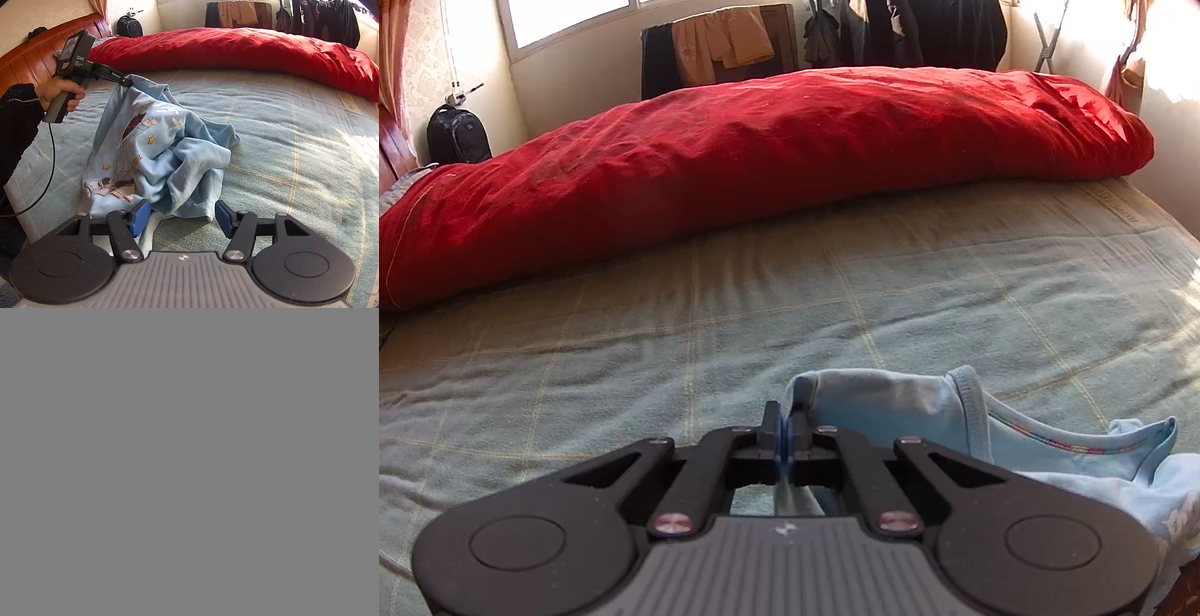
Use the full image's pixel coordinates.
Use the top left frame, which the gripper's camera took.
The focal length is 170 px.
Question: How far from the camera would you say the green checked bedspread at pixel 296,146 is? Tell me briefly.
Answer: Maybe 29.0 cm.

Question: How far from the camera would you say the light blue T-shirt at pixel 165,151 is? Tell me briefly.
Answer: Maybe 20.3 cm.

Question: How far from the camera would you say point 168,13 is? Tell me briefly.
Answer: Maybe 189.0 cm.

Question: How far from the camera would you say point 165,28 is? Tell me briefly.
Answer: Maybe 211.0 cm.

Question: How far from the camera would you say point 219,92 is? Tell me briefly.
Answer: Maybe 49.0 cm.

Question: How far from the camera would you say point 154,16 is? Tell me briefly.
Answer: Maybe 187.6 cm.

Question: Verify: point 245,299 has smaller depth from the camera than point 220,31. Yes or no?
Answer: yes

